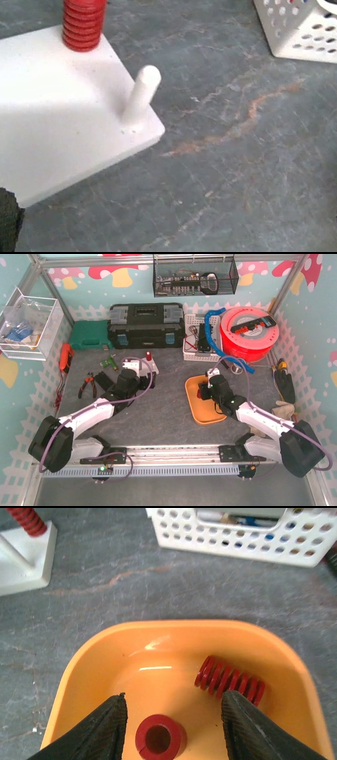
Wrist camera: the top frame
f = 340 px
1. so is the bare peg at <141, 92> left of the tool tip or what
Format: JSON
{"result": true}
2. How do I reposition the tool tip sideways and up or down so it's aimed at the red spring at <85, 14>? Answer in cm. Format: JSON Use signs: + is right and up.
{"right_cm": -6.9, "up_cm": 2.7}
3. Is the bare peg at <141, 92> beyond where the jaws end up after a 20 cm advance along their pointing direction? Format: JSON
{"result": false}
